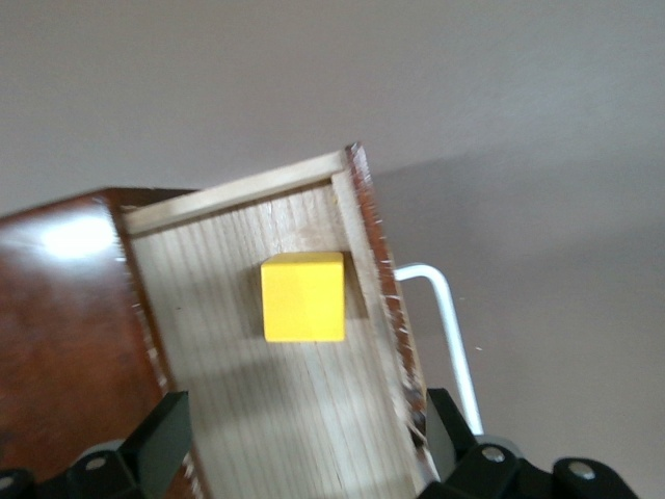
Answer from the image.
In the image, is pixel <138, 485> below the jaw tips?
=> yes
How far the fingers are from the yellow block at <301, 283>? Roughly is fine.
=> 6 cm
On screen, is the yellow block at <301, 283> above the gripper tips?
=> yes
